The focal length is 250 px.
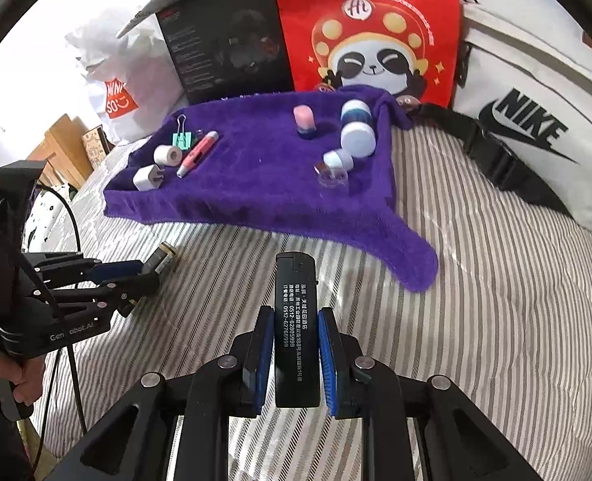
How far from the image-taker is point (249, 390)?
0.067 metres

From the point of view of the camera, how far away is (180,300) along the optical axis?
0.189 m

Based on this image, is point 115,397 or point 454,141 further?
point 454,141

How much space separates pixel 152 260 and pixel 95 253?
0.139 m

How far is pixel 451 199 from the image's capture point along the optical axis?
0.205 metres

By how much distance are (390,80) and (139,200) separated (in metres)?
0.338

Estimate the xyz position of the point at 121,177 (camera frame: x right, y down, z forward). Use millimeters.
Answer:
(-235, -88, 271)

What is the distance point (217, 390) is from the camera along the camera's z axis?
0.062 m

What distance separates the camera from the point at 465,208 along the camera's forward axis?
19.6 cm

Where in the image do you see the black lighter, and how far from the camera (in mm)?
[296,323], 112 mm

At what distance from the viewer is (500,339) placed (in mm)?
125

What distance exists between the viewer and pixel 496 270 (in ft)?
0.510

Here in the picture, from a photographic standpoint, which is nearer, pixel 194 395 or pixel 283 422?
pixel 194 395

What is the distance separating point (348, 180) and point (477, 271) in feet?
0.436

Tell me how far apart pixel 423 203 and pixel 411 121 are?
144 mm

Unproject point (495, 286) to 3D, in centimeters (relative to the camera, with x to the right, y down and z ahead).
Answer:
(15.6, 3.4, 14.8)

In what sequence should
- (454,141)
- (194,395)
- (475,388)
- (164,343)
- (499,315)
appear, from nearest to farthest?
1. (194,395)
2. (475,388)
3. (499,315)
4. (164,343)
5. (454,141)

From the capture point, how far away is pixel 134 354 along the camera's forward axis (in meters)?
0.163
